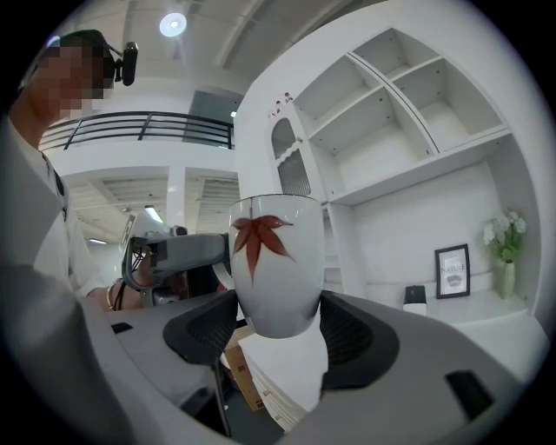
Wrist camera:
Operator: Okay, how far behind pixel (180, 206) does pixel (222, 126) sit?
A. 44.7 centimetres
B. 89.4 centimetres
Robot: B. 89.4 centimetres
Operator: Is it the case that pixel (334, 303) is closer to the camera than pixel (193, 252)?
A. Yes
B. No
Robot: A. Yes
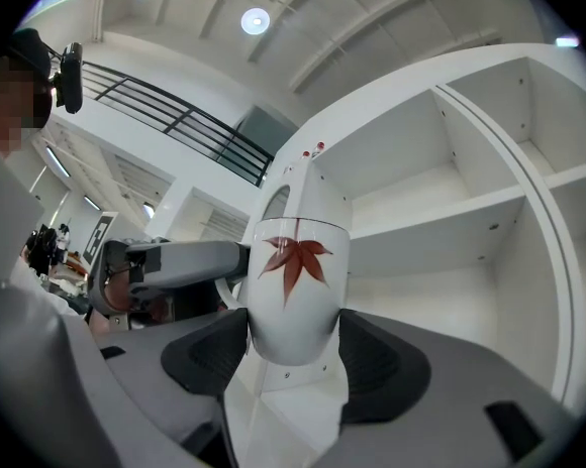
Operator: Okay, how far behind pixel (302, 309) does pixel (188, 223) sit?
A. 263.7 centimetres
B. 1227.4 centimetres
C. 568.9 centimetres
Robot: A. 263.7 centimetres
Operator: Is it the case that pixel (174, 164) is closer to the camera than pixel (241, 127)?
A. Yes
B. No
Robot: A. Yes
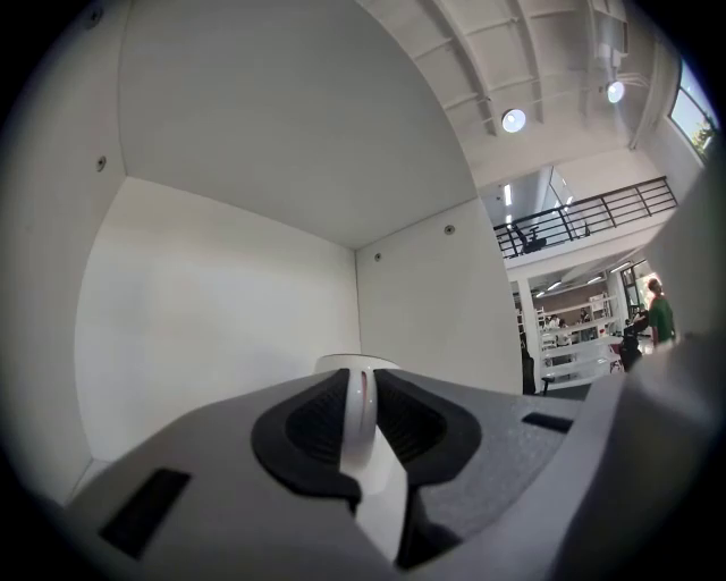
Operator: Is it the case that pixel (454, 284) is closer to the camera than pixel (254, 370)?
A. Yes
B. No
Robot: B. No
